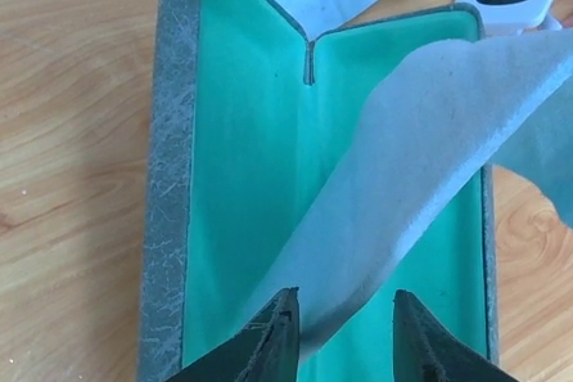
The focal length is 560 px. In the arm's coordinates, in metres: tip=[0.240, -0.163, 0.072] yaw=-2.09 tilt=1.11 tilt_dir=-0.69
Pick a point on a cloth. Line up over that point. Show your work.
Cloth: at (526, 102)
Spot straight below the gripper: (343, 301)
Error right in the picture ≈ 0.010 m
Error up in the picture ≈ 0.030 m
Picture right, in the arm's axes = (cos(yaw), sin(yaw)) = (cos(-2.09), sin(-2.09)) = (-0.496, -0.868)
Picture up, in the arm's axes = (-sin(yaw), cos(yaw)) = (0.868, -0.496)
Move = error right × picture right + error up × picture up = 0.010 × (-0.496, -0.868) + 0.030 × (0.868, -0.496) = (0.021, -0.024) m
Goal = tip + move = (0.240, -0.163) + (0.021, -0.024) = (0.261, -0.187) m
Distance to move = √(0.021² + (-0.024)²) = 0.032 m
Lined up before moving (within 0.02 m)? 0.032 ≥ 0.02, so no
